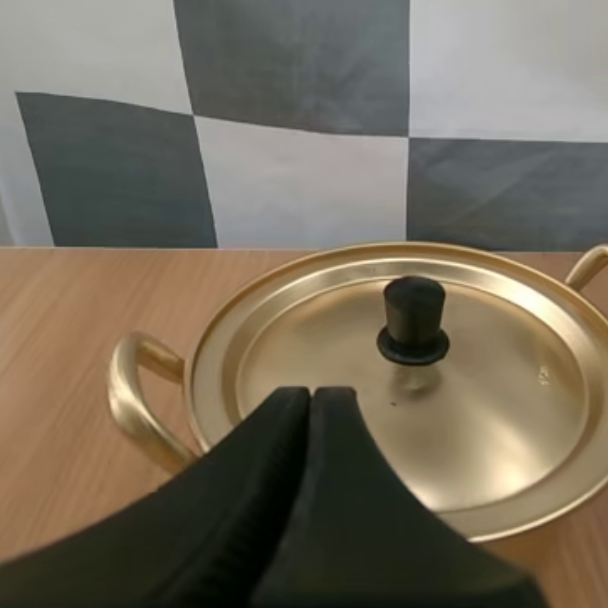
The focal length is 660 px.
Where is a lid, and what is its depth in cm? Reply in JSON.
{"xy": [497, 385], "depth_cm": 24.3}
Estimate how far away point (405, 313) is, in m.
0.239
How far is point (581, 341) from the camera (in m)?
0.263
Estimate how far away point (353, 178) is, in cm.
45.8
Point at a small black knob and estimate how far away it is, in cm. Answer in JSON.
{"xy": [412, 338], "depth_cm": 24.6}
